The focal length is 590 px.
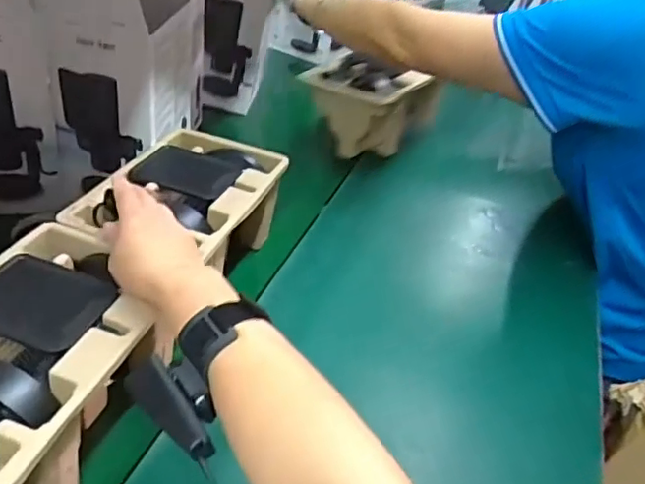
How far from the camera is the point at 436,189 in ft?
2.963

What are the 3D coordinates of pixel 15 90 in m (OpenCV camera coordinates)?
(-0.324, -0.159, 0.614)

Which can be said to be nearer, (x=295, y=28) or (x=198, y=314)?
(x=198, y=314)

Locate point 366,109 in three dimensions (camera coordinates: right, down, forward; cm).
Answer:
(5.9, -17.9, 80.6)

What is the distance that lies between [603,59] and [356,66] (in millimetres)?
349

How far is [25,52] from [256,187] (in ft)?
0.888

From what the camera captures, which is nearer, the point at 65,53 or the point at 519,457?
the point at 519,457

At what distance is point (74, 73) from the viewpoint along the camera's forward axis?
0.619 metres

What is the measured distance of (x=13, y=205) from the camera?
26.63 inches

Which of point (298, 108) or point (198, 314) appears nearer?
point (198, 314)

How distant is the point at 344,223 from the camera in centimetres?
76.3

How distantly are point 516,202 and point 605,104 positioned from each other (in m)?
0.257

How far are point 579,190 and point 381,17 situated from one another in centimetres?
33.8

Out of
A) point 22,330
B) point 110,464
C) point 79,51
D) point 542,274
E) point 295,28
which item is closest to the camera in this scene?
point 22,330

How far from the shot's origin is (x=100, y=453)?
0.476m

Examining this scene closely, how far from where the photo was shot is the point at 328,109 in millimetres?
846

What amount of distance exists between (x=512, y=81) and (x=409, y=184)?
0.790ft

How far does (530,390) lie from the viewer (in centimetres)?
57.2

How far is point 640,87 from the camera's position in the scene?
0.659m

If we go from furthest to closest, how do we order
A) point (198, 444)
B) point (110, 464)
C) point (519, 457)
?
point (519, 457) → point (110, 464) → point (198, 444)

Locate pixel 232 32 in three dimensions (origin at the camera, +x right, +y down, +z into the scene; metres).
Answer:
(-0.142, -0.329, 0.930)

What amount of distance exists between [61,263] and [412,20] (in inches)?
19.39

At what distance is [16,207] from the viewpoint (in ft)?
2.224
